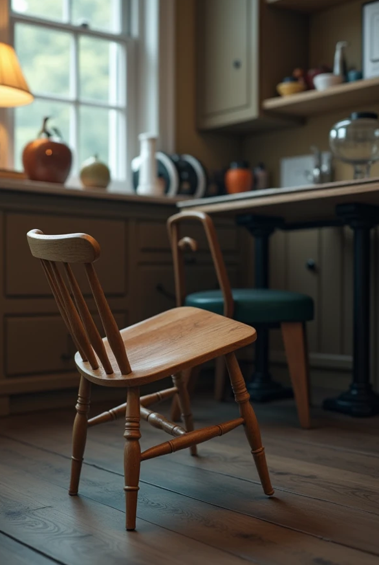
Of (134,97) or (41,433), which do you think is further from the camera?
(134,97)

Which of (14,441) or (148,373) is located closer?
(148,373)

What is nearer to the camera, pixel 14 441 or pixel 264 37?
pixel 14 441

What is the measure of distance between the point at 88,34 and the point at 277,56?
94 centimetres

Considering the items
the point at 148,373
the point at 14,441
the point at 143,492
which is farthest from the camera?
the point at 14,441

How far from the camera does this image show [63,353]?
2825 millimetres

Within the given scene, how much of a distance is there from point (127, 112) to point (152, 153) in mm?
437

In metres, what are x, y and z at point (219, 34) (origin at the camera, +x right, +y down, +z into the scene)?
(0.15, -1.25, 3.63)

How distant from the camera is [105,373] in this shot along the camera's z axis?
147 centimetres

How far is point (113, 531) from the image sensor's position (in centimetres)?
141

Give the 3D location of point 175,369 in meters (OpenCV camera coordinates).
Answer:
(-0.03, 0.17, 1.42)

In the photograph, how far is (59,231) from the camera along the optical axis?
281 centimetres

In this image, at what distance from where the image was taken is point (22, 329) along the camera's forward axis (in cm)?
271

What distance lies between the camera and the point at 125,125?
145 inches

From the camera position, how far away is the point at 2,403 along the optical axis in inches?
105

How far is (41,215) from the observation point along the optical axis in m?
2.77

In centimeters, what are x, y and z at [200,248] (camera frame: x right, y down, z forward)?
(5, -16, 337)

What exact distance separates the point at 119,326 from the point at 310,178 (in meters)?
1.23

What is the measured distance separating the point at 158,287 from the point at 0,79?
108cm

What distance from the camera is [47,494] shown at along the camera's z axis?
1663mm

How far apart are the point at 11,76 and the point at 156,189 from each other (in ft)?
2.82

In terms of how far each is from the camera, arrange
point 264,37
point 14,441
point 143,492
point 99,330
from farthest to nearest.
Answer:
point 264,37 > point 99,330 > point 14,441 > point 143,492

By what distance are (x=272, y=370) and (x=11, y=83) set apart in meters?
1.84
